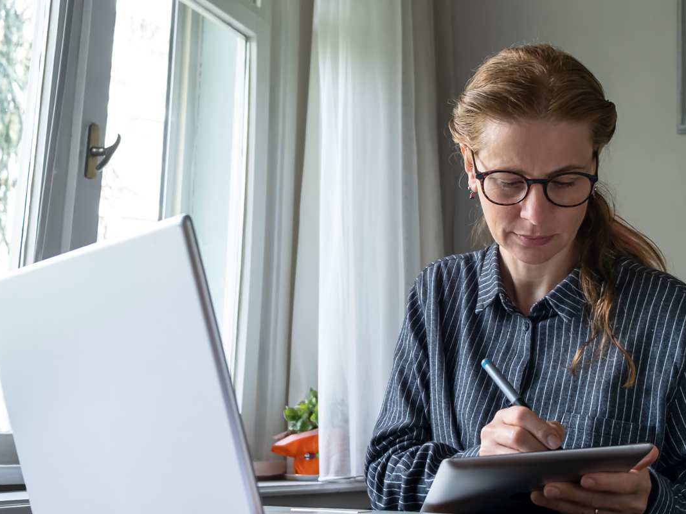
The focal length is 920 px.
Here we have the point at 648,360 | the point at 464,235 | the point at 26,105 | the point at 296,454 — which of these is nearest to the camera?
the point at 648,360

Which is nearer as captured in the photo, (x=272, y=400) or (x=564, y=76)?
(x=564, y=76)

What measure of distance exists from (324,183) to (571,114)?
1154 mm

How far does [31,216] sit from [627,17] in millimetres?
1896

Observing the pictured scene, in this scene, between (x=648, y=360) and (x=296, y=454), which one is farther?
(x=296, y=454)

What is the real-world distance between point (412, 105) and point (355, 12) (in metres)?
0.28

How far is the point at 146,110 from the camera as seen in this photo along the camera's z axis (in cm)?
209

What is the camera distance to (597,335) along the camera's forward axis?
1.21 m

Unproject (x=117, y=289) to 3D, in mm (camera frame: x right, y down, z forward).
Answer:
(-134, 19, 557)

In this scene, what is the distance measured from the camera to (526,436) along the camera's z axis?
959mm

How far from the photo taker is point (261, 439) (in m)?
2.33

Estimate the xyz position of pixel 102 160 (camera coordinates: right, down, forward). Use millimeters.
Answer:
(-466, -188, 1824)

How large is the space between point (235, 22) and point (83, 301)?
186cm

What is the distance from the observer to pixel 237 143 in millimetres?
2393

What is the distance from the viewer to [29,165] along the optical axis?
172cm

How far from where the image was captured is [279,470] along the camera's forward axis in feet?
7.40

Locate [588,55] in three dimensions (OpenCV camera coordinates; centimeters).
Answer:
(76, -62, 279)

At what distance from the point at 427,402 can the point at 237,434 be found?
0.84 m

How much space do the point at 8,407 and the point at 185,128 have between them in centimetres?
161

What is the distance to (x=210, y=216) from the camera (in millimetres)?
2335

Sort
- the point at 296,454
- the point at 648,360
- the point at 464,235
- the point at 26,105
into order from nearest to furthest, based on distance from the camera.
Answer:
the point at 648,360 < the point at 26,105 < the point at 296,454 < the point at 464,235

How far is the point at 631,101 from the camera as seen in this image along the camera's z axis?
2.71m

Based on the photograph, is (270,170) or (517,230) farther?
(270,170)
